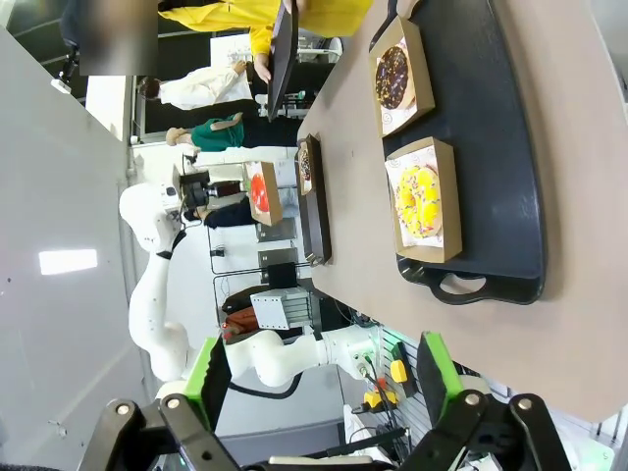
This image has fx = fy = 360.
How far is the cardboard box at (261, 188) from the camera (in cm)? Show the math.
True size ≈ 13.8 cm
Opposite edges: (256, 162), (269, 225)
Size in pixels = sqrt((269 - 256)^2 + (225 - 162)^2) = 64 px
Depth = focal length * true size / size in pixels = 360 * 13.8 / 64 = 77.6 cm
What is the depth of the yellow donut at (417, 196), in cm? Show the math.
True size ≈ 9.1 cm
Opposite edges: (415, 166), (420, 237)
Size in pixels = sqrt((420 - 415)^2 + (237 - 166)^2) = 71 px
Depth = focal length * true size / size in pixels = 360 * 9.1 / 71 = 46.1 cm
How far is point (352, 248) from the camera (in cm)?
81.6
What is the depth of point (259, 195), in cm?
76.2
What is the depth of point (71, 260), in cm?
241.5
